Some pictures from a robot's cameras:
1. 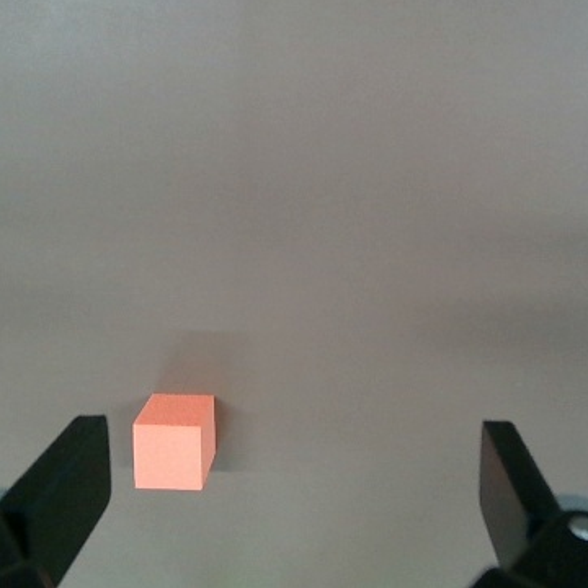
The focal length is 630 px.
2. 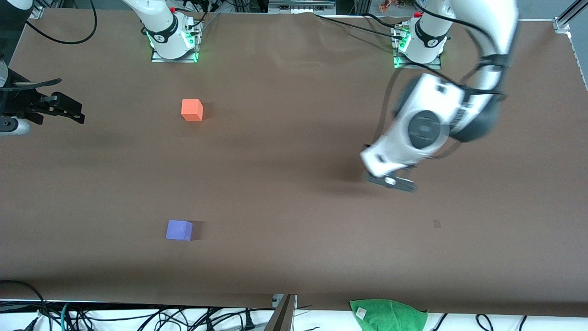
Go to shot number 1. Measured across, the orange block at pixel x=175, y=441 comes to 7.6 centimeters.
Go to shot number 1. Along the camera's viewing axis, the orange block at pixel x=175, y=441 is 55.4 centimeters out.
